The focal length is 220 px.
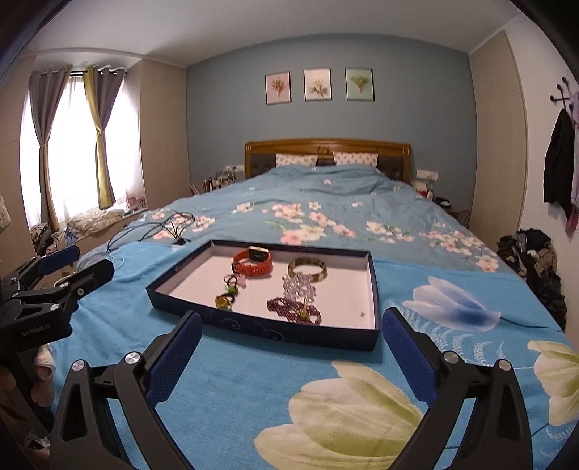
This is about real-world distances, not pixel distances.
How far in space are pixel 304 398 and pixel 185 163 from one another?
3150mm

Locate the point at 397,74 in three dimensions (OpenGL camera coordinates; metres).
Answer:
(1.125, 1.853, -1.583)

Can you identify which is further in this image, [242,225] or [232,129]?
[232,129]

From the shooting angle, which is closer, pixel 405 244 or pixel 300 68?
pixel 405 244

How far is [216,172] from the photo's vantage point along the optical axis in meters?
2.65

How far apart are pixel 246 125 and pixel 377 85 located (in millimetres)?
1551

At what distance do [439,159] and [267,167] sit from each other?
1.90 m

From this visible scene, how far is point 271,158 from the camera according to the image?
7.468 feet

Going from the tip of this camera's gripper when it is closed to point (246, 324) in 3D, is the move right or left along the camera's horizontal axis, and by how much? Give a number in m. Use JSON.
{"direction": "left", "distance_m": 0.048}

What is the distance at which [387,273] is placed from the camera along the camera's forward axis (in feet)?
1.10

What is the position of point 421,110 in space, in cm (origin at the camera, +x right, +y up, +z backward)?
(136.7, 146.9, -168.0)

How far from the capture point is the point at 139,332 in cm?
22.2

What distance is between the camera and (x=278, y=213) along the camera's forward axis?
79.4 cm

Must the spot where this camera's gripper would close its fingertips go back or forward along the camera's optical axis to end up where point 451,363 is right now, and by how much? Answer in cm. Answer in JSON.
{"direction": "back", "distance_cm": 7.4}

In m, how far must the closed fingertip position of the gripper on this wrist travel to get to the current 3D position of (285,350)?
0.11

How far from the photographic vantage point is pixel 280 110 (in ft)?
6.95

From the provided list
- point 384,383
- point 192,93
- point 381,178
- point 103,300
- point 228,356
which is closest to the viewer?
point 384,383

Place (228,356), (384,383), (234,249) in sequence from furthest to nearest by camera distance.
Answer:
1. (234,249)
2. (228,356)
3. (384,383)

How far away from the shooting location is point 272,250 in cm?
39.3

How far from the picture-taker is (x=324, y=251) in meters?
0.37

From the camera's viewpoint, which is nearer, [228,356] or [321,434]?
[321,434]

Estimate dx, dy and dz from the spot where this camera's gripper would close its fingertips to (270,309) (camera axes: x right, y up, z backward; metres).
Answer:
(-0.027, -0.038, -0.144)

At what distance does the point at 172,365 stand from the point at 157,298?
0.749ft

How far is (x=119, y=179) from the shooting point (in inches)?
76.83

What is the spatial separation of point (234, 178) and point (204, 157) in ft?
1.91

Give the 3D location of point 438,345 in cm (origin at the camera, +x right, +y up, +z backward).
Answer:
(16.6, -10.7, -19.3)

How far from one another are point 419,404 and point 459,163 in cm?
261.3
